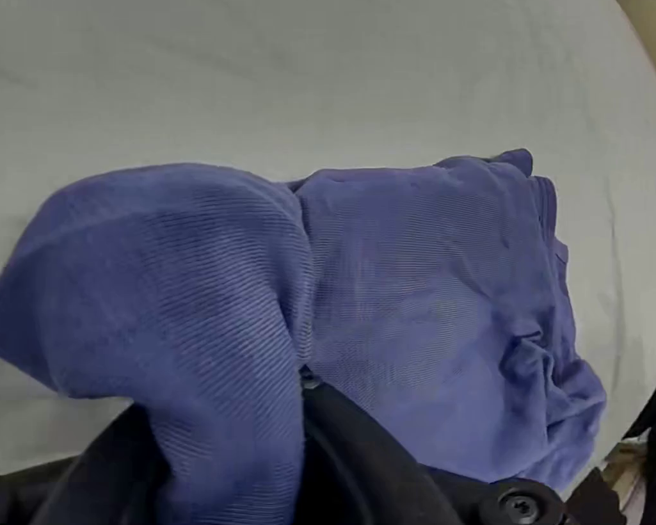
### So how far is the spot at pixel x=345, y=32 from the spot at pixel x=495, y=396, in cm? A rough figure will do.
22 cm

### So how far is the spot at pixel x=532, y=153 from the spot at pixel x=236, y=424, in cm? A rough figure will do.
28 cm

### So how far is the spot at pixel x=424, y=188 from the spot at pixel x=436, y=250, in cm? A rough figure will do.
3 cm

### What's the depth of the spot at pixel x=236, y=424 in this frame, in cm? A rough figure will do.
7 cm

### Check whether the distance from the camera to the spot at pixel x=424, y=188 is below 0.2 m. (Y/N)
Y

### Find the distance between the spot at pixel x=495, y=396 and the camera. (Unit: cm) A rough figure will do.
19 cm

